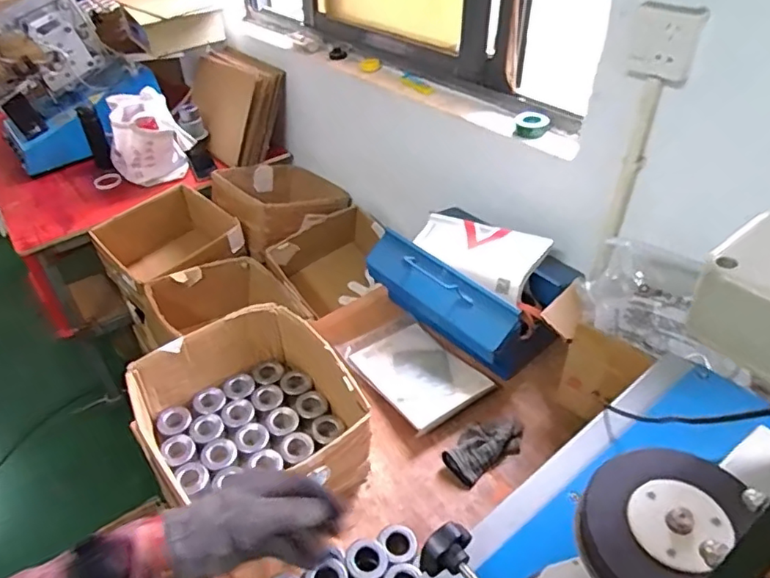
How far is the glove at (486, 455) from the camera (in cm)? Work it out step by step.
Endpoints: (449, 471), (518, 420)
Physical size: about 15.0 cm
Apparent size = sqrt((518 - 449)^2 + (471 - 420)^2) = 86 px
Focal length: about 560 px
Depth = focal length * physical size / apparent size = 560 * 15.0 / 86 = 97.7 cm
